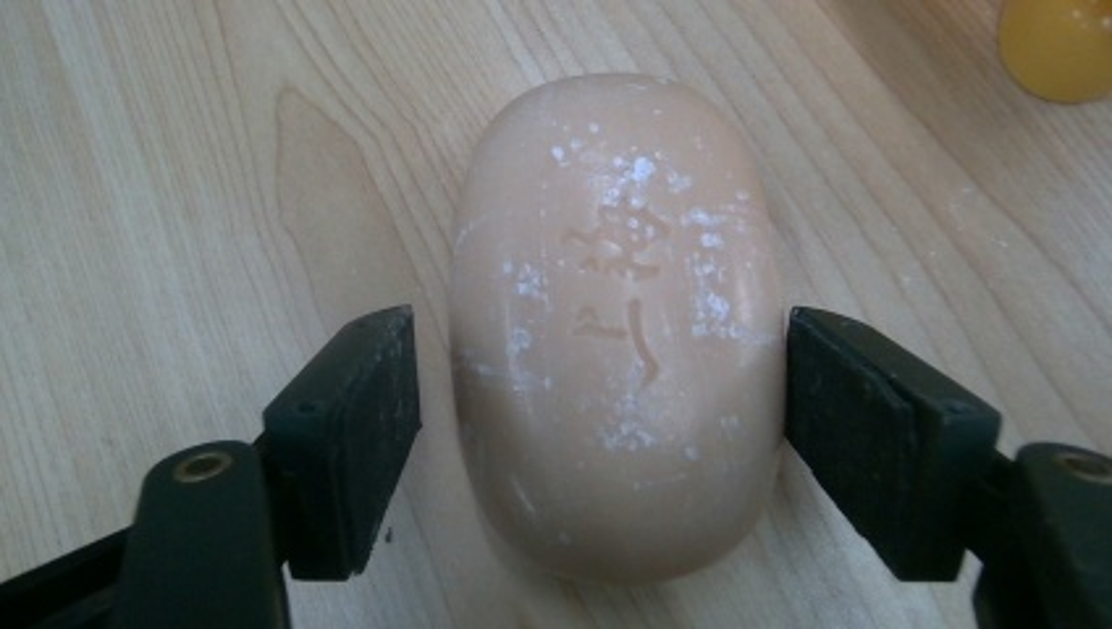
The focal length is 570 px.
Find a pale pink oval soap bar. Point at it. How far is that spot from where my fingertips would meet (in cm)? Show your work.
Where the fingertips would meet: at (600, 347), depth ~ 11.2 cm
Pale pink oval soap bar: at (620, 307), depth ~ 7.9 cm
Ahead = object depth - fingertip depth = 7.9 - 11.2 = -3.3 cm
Right of the fingertips ~ 0.0 cm
Down from the fingertips ~ -0.7 cm
Distance = sqrt(ahead**2 + right**2 + down**2) = sqrt((-3.3)**2 + 0.0**2 + (-0.7)**2) = 3.4 cm
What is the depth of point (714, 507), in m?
0.08
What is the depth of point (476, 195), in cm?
8.8
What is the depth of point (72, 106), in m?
0.14
